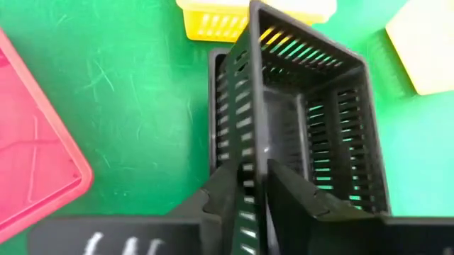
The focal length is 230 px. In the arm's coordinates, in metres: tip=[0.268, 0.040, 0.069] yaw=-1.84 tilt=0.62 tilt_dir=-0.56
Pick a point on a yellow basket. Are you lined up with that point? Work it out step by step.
Yellow basket: at (216, 18)
Spot straight below the gripper: (250, 167)
Gap right in the image ≈ -0.014 m
Gap up in the image ≈ 0.103 m
Image right, in the arm's axes = (cos(yaw), sin(yaw)) = (cos(-1.84), sin(-1.84)) = (-0.266, -0.964)
Image up, in the arm's axes = (-sin(yaw), cos(yaw)) = (0.964, -0.266)
Move = gap right · image right + gap up · image up = -0.014 · (-0.266, -0.964) + 0.103 · (0.964, -0.266) = (0.103, -0.014) m
New position = tip + move = (0.268, 0.040) + (0.103, -0.014) = (0.371, 0.026) m
Length of the move = √(0.103² + (-0.014)²) = 0.104 m
Lined up (within 0.02 m)? 0.104 ≥ 0.02, so no
